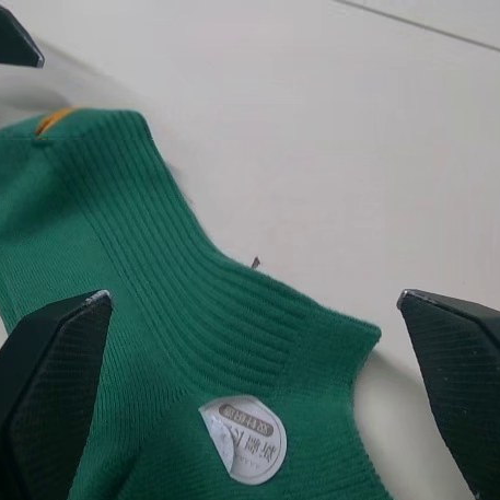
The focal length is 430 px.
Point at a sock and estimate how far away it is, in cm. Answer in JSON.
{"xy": [83, 212], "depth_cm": 16.2}
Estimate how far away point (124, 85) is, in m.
0.225
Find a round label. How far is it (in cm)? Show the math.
Position in the image: (248, 434)
Edge pixels: (229, 397), (269, 477)
Apparent size = √((269 − 229)² + (477 − 397)²) = 89 px
Real size ≈ 2.3 cm
Distance from the camera = focal length × real size / apparent size = 430 × 2.3 / 89 = 11.1 cm
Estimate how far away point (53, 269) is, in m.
0.148
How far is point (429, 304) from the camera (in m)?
0.089
